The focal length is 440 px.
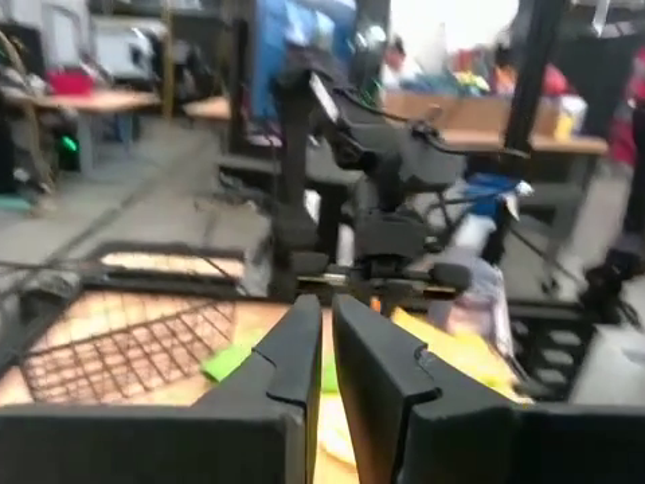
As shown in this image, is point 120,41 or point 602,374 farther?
point 120,41

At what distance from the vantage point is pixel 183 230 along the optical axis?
347.4cm

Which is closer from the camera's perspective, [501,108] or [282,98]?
[282,98]

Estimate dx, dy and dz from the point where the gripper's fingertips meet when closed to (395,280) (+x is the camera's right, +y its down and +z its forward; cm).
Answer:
(7.6, 2.1, 36.6)

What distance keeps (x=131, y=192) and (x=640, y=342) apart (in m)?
4.293

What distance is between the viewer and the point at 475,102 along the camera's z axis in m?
2.415

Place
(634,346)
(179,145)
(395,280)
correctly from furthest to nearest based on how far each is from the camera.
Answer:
(179,145) > (634,346) > (395,280)

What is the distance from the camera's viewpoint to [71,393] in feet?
1.774

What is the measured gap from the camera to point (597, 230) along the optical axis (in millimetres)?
3602

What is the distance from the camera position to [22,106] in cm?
378.9

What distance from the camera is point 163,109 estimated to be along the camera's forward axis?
17.660ft

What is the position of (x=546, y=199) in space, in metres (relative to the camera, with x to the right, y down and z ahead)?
(1.534, -0.291, 3.126)

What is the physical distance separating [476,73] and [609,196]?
1675mm

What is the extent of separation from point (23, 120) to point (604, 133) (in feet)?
15.207

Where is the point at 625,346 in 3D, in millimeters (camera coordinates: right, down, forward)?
(1737, 601, 2628)

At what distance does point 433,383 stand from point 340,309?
3.7cm

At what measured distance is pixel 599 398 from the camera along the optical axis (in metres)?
2.121

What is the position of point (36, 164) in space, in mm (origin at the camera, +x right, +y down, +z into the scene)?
(-2691, -729, 3881)

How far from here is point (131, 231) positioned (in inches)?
131.08

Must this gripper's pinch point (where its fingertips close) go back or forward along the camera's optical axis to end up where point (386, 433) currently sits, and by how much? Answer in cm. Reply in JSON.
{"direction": "back", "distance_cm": 3.9}

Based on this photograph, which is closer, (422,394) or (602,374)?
(422,394)

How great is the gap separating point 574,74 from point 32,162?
438.6 centimetres

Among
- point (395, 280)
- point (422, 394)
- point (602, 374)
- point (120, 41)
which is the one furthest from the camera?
point (120, 41)

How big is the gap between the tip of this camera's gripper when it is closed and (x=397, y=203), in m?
0.368

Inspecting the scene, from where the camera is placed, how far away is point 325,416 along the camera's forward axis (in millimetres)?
562

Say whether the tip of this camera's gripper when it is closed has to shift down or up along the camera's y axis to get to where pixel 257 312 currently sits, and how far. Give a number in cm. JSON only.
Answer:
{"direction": "down", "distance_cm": 10.8}

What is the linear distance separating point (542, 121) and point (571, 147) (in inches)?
8.36
